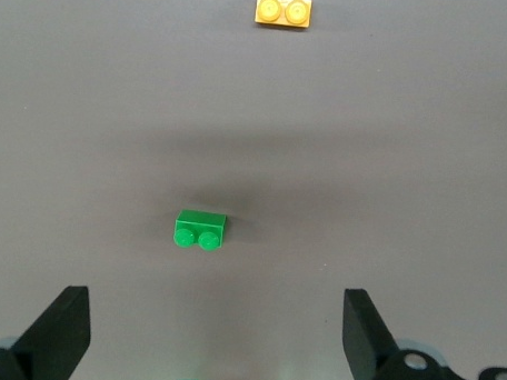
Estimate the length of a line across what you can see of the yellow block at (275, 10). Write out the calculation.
Physical span ≈ 6.2 cm
Endpoints: (256, 8), (309, 14)
Span in the image = √((309 − 256)² + (14 − 8)²) = 53 px
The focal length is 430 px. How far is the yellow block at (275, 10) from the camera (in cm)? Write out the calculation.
Distance = focal length × physical span ÷ span in the image = 430 × 6.2 ÷ 53 = 50.3 cm
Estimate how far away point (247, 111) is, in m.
0.563
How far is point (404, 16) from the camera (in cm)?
52.4
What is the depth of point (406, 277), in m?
0.607
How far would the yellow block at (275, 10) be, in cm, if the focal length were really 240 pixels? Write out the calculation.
Distance = focal length × physical span ÷ span in the image = 240 × 6.2 ÷ 53 = 28.1 cm
